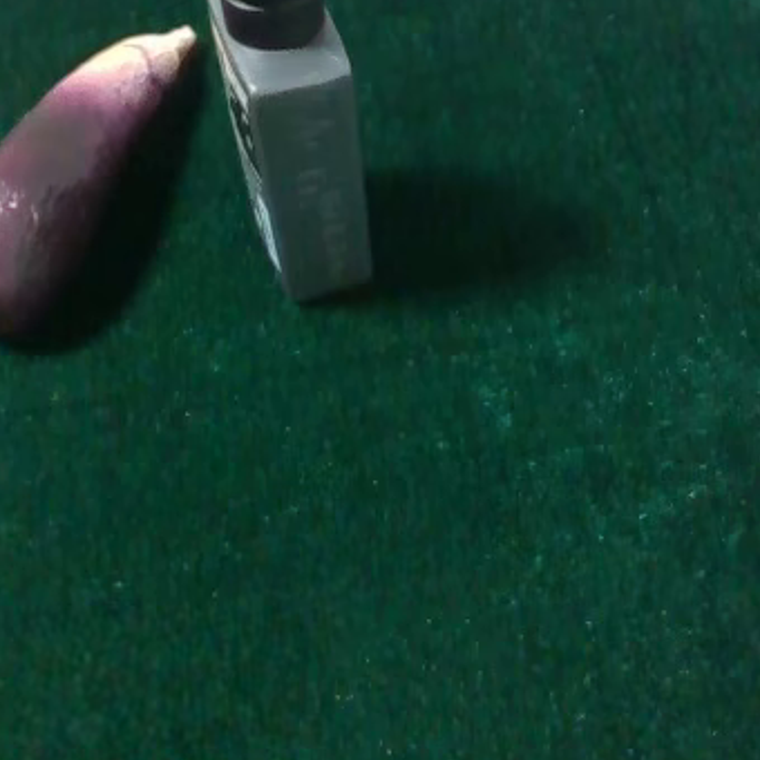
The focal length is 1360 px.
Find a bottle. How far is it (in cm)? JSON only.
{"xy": [291, 137], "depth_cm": 43.0}
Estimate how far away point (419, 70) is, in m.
0.57
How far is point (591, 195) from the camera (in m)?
0.53
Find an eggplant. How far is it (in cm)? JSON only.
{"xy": [59, 182], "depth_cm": 48.1}
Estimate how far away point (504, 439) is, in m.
0.45
